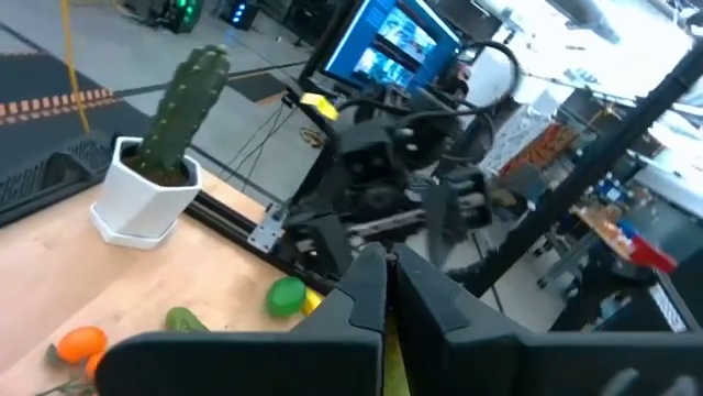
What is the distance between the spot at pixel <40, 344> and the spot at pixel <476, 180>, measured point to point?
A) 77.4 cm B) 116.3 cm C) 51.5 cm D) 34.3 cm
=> C)
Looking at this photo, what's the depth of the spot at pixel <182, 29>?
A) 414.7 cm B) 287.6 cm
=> A)
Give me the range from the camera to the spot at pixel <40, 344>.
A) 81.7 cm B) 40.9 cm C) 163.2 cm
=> B)
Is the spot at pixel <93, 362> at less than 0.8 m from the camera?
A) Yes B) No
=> A)
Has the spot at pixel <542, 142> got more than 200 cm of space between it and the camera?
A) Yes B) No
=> A)
